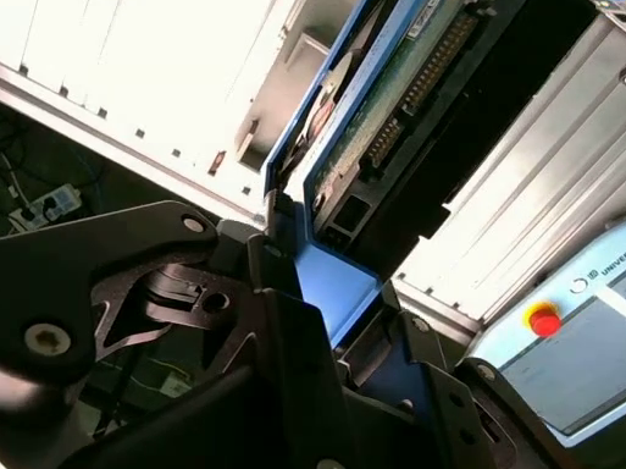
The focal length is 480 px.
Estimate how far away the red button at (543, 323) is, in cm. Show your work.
True size ≈ 2.9 cm
Opposite edges: (532, 329), (558, 316)
Size in the image = √((558 − 532)² + (329 − 316)²) = 29 px
Depth = focal length × true size ÷ size in the image = 480 × 2.9 ÷ 29 = 48.0 cm
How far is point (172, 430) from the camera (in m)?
0.069
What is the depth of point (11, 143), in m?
1.314
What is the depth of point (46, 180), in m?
1.364
